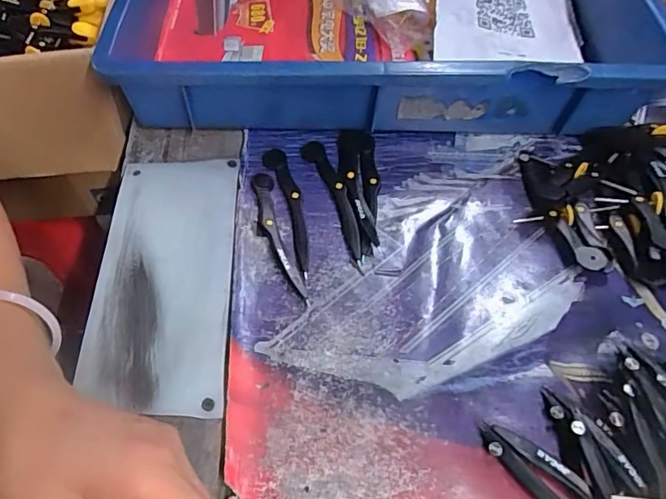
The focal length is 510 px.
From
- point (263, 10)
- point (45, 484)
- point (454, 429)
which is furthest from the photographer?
point (263, 10)

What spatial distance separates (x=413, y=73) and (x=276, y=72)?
97mm

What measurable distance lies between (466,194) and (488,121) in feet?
0.21

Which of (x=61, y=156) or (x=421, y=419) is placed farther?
(x=61, y=156)

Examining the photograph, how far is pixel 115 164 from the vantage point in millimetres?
446

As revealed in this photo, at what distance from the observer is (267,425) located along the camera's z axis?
0.31 m

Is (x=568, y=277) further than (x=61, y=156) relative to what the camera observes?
No

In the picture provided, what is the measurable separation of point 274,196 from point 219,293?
0.09 meters

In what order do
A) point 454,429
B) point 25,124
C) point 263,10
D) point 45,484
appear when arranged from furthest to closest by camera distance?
point 263,10 → point 25,124 → point 454,429 → point 45,484

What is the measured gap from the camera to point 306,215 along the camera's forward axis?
1.276 feet

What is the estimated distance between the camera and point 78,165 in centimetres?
44.0

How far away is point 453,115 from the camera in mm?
412

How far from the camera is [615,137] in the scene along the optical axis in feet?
1.40

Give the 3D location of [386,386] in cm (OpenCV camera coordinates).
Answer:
(3.1, 8.4, 32.8)

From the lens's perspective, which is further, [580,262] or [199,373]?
[580,262]

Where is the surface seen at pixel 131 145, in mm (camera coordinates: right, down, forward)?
(-174, -90, 415)

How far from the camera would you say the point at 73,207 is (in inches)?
21.26

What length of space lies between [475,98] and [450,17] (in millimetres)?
116

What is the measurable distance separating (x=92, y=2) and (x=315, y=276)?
0.34 m

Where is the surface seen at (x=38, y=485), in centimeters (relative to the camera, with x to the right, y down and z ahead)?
(-12.2, 9.7, 20.0)

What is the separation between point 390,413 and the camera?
0.32m

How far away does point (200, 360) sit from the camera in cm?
32.5

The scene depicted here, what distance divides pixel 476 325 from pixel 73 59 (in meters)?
0.36
